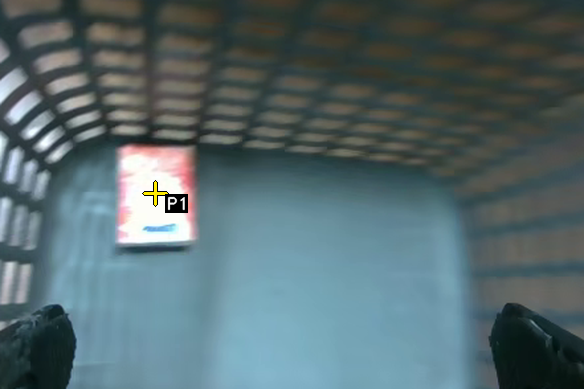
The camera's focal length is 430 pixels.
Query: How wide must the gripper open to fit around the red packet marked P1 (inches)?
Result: 2.1
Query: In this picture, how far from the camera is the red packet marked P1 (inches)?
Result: 12.3
